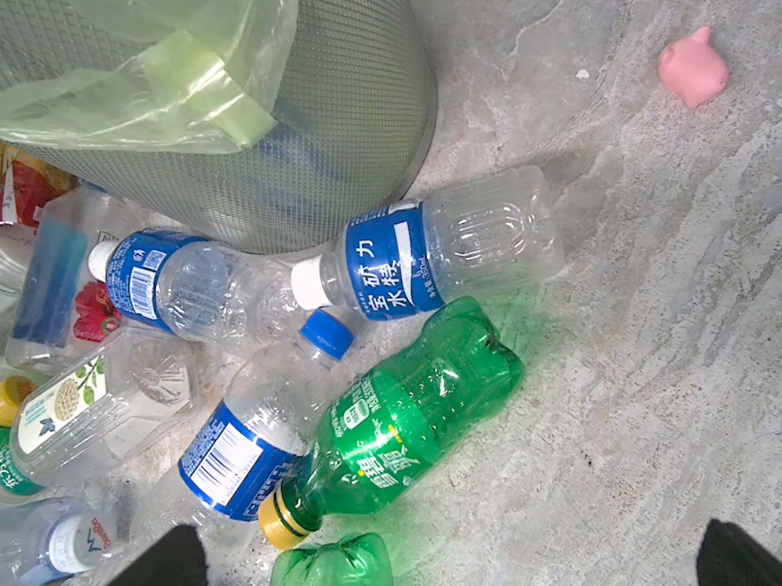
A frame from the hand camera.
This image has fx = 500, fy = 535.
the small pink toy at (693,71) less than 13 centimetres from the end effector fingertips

no

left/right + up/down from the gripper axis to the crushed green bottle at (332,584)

left 5.5 centimetres and down 15.5 centimetres

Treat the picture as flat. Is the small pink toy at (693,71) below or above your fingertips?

above

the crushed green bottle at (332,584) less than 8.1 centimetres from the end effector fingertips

no

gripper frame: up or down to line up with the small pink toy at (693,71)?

up

